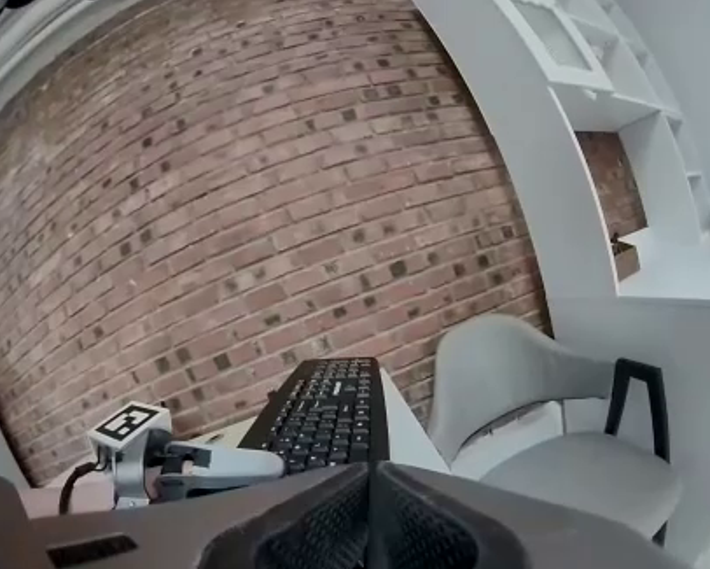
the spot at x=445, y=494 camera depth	6.4 cm
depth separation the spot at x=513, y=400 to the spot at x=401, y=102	17.6 cm
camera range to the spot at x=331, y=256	71.4 cm
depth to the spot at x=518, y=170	67.0 cm
